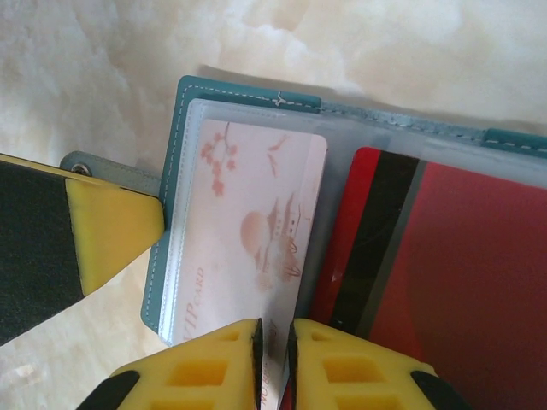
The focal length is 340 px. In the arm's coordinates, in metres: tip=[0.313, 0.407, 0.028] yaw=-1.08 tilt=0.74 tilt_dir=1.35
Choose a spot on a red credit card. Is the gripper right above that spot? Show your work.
Red credit card: pixel (427, 256)
Spot straight below the gripper: (275, 335)
Error right in the picture: about 0.039 m
Error up in the picture: about 0.024 m
Picture right, in the arm's axes = (cos(yaw), sin(yaw)) = (cos(-1.08), sin(-1.08)) = (0.471, -0.882)
Picture up, in the arm's axes = (-sin(yaw), cos(yaw)) = (0.882, 0.471)
Move = error right * picture right + error up * picture up = 0.039 * (0.471, -0.882) + 0.024 * (0.882, 0.471) = (0.040, -0.023) m
Goal = tip + move = (0.313, 0.407) + (0.040, -0.023) = (0.353, 0.384) m
Length of the move = sqrt(0.040^2 + (-0.023)^2) = 0.046 m
Lined up (within 0.02 m)? 0.046 >= 0.02, so no
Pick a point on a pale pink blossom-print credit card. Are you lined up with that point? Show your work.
Pale pink blossom-print credit card: pixel (248, 231)
Spot straight below the gripper: (275, 335)
Error right in the picture: about -0.010 m
Error up in the picture: about 0.028 m
Picture right, in the arm's axes = (cos(yaw), sin(yaw)) = (cos(-1.08), sin(-1.08)) = (0.471, -0.882)
Picture up, in the arm's axes = (-sin(yaw), cos(yaw)) = (0.882, 0.471)
Move = error right * picture right + error up * picture up = -0.010 * (0.471, -0.882) + 0.028 * (0.882, 0.471) = (0.020, 0.022) m
Goal = tip + move = (0.313, 0.407) + (0.020, 0.022) = (0.333, 0.429) m
Length of the move = sqrt(0.020^2 + 0.022^2) = 0.030 m
Lined up (within 0.02 m)? 0.030 >= 0.02, so no
